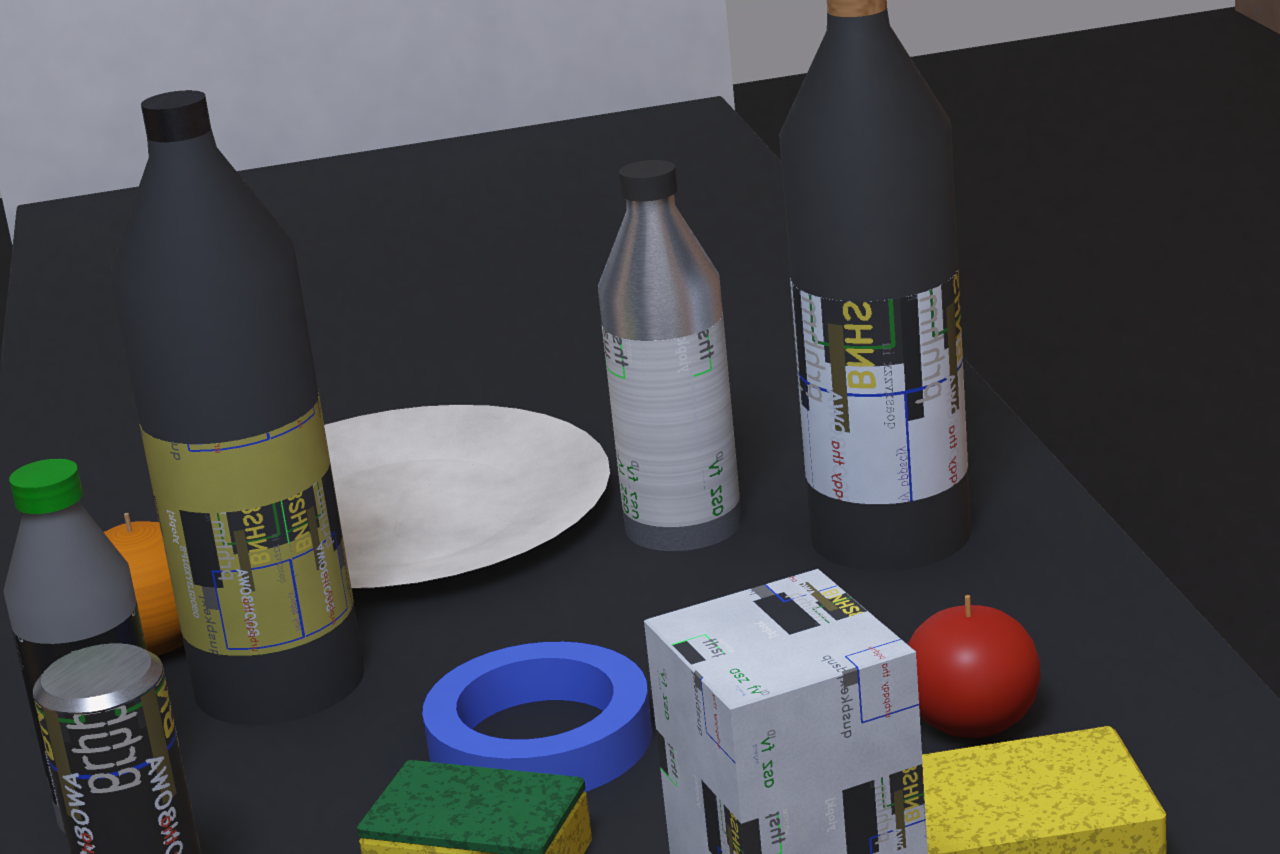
Question: Estimate the camera's range to the sponge at (477, 812). Answer in cm. Return JSON.
Answer: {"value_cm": 104.3}

Question: What's the as-the-crow-flies distance from the bottle at (667, 372) to the sponge at (477, 812) (cm)? Return JSON.
Answer: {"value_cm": 32.3}

Question: Is the plate at (456, 488) farther from the camera than point (77, 613), or is it the other way around? Return JSON.
Answer: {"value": "plate at (456, 488)"}

Question: ok so the bottle at (667, 372) and point (8, 606), which one is further away from the camera in this shot
Return JSON.
Answer: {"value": "bottle at (667, 372)"}

Question: Checking: how far is point (199, 230) from my camera right now (cm)? Return JSON.
Answer: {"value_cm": 110.6}

